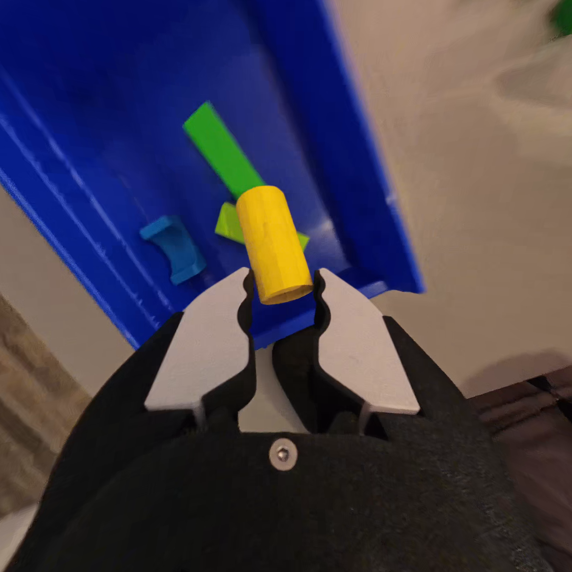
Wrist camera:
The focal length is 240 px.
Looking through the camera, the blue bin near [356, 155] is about 16.1 centimetres away.
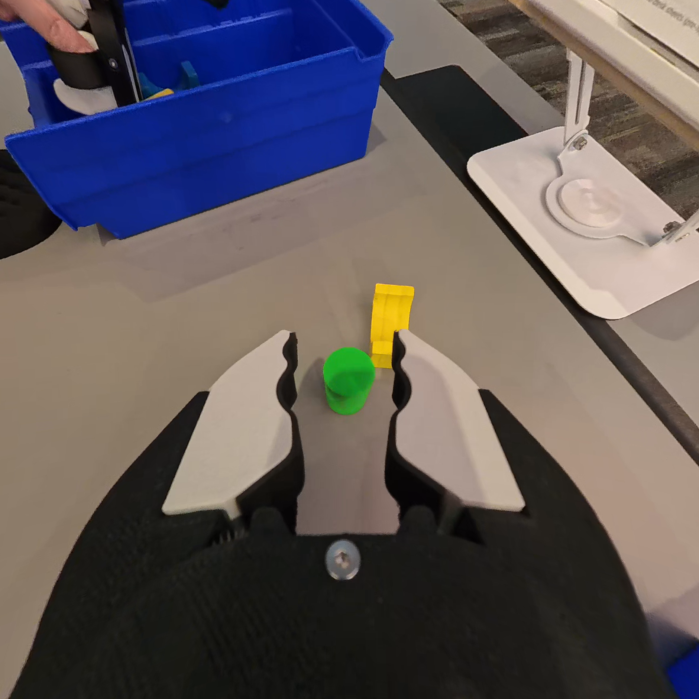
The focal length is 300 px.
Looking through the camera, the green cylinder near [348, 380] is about 17.1 centimetres away.
